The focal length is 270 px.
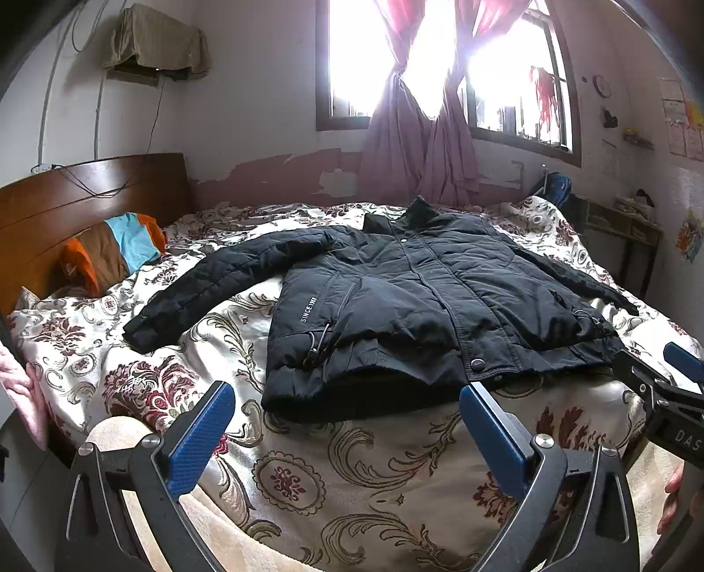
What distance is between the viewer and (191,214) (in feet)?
4.426

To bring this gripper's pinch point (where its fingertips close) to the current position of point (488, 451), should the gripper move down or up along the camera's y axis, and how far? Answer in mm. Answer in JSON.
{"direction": "down", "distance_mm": 19}

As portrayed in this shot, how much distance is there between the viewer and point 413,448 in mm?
238

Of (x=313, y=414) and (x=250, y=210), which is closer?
(x=313, y=414)

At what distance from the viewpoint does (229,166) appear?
1462 mm

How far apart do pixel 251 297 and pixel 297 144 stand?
136.7 centimetres

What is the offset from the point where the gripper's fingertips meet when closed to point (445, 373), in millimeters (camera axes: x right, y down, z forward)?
(99, 35, 121)

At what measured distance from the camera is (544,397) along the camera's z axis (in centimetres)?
24.1

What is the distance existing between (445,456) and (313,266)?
0.376 meters

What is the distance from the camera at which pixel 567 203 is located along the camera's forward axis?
3.290 ft

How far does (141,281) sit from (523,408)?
99.8 centimetres

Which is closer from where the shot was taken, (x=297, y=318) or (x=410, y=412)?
(x=410, y=412)

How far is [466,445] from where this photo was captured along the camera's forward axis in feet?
0.748

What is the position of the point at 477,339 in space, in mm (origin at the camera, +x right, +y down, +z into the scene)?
(145, 40, 274)

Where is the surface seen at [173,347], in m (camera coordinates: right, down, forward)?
(-0.263, 0.066, 0.341)

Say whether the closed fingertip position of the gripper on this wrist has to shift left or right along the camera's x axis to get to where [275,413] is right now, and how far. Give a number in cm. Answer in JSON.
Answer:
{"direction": "left", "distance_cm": 7.7}

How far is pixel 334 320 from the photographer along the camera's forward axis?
1.081 ft

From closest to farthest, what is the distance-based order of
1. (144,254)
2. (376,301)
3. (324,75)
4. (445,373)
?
(445,373) < (376,301) < (144,254) < (324,75)

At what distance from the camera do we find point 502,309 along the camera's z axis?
0.311 m

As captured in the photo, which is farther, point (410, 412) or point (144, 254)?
point (144, 254)

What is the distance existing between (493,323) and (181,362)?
0.392 meters

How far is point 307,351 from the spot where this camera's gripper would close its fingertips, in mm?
170

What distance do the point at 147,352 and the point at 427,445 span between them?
0.405 meters

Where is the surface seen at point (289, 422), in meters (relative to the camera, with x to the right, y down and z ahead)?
(-0.063, 0.130, 0.270)

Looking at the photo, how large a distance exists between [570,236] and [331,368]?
3.914ft

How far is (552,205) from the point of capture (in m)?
1.002

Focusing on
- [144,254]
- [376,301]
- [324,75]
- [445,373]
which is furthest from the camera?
[324,75]
